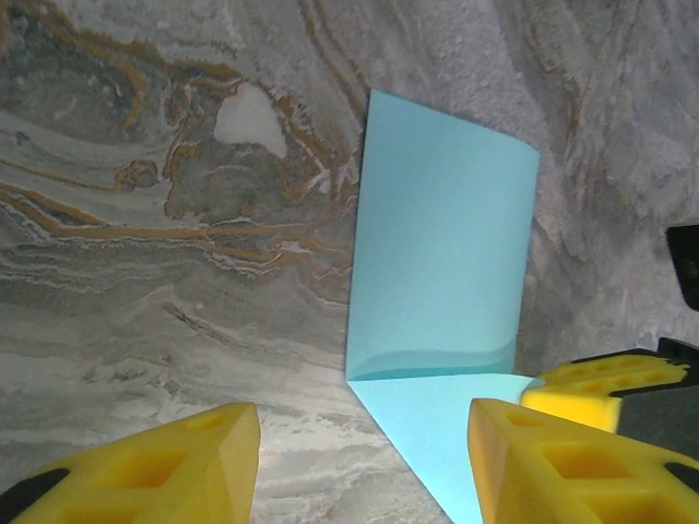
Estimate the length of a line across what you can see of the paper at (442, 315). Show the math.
Real size ~ 15.3 cm
Edge pixels: (429, 490), (457, 118)
Apparent size = sqrt((457 - 429)**2 + (490 - 118)**2) = 373 px
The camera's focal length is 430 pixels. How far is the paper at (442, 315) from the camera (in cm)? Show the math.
Depth = focal length * real size / apparent size = 430 * 15.3 / 373 = 17.6 cm
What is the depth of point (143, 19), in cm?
9.9
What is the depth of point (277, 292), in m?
0.126
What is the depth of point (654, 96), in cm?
32.5
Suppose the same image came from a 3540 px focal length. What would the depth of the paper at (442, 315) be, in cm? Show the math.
Depth = focal length * real size / apparent size = 3540 * 15.3 / 373 = 145.2 cm
